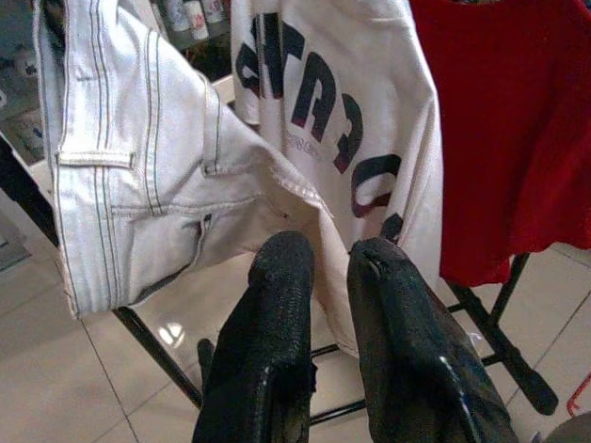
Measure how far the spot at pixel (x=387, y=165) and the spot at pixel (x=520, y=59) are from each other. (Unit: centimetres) 13.3 centimetres
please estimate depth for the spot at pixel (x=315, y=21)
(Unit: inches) 13.7 inches
